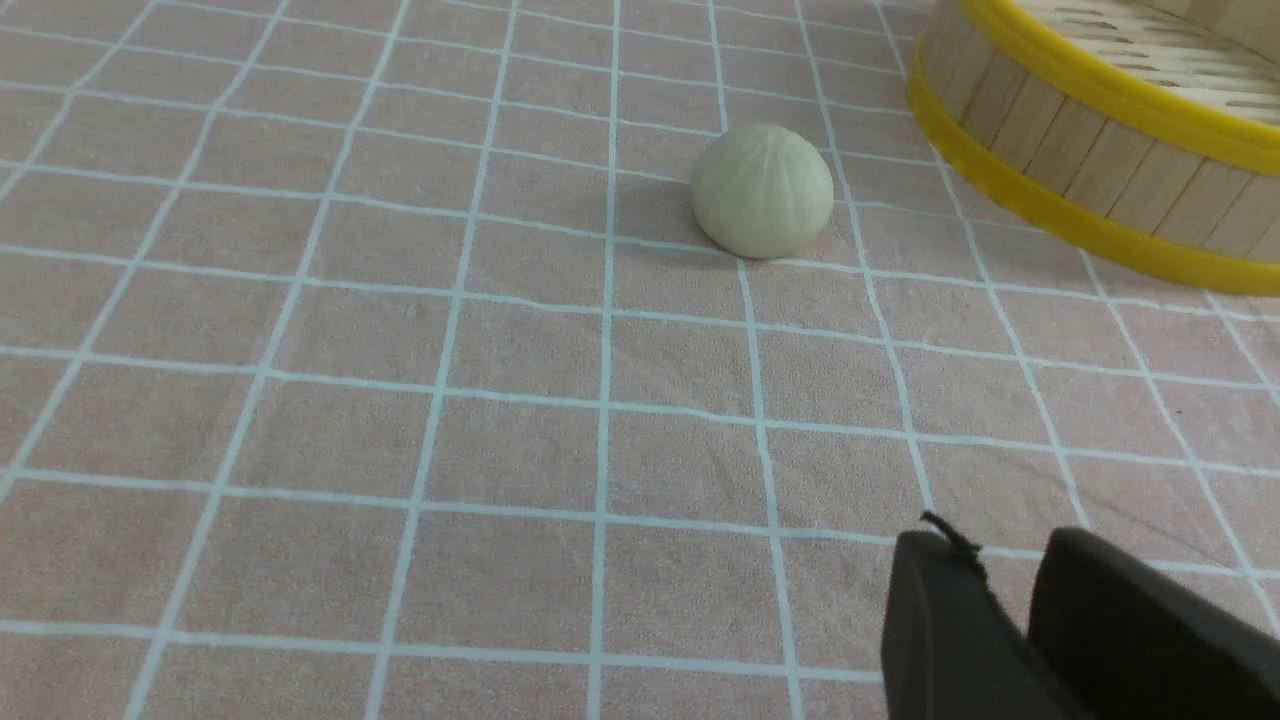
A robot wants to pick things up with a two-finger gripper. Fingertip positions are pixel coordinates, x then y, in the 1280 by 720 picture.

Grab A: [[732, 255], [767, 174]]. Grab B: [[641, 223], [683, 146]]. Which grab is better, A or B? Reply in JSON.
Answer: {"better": "A", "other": "misses"}

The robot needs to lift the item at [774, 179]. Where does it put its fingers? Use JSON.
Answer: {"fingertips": [[646, 175], [868, 242]]}

